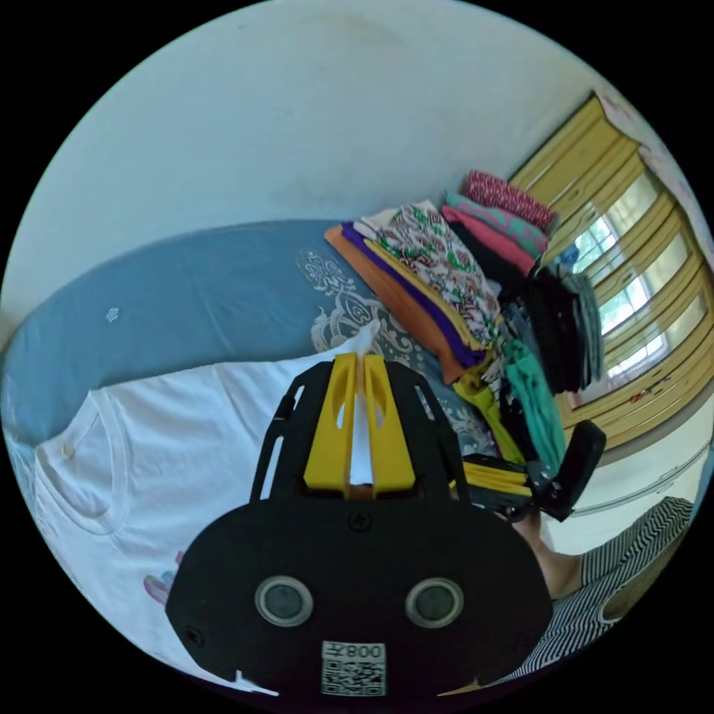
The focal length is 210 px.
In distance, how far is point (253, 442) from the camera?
0.630 feet

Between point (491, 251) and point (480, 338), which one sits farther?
point (491, 251)

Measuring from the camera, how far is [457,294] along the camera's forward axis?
0.993ft

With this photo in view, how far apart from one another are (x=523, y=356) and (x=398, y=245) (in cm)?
33.5

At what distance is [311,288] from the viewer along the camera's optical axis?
1.064 ft

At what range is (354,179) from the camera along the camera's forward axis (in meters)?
0.373

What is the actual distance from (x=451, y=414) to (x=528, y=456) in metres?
0.212

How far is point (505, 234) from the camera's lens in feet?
1.539

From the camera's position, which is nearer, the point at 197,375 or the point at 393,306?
the point at 197,375

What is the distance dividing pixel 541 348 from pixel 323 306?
25.58 inches

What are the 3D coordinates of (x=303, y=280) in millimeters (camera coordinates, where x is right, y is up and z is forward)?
(-93, 138, 323)

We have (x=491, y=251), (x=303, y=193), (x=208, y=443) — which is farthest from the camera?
(x=491, y=251)

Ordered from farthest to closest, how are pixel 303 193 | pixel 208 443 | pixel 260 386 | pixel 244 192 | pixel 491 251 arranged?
1. pixel 491 251
2. pixel 303 193
3. pixel 244 192
4. pixel 260 386
5. pixel 208 443

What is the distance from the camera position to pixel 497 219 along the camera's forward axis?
458 millimetres

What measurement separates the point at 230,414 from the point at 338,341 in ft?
0.580

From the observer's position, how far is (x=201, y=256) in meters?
0.245

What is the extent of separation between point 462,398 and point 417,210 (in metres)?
0.435

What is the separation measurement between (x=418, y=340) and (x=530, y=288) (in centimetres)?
49.1

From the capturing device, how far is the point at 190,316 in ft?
0.686

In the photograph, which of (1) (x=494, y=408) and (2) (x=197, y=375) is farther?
(1) (x=494, y=408)

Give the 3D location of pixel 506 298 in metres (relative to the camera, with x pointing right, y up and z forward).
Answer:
(0.488, 0.215, 0.572)

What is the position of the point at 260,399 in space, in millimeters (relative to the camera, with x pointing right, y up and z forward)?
(-107, -39, 210)

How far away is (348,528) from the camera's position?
0.045 metres
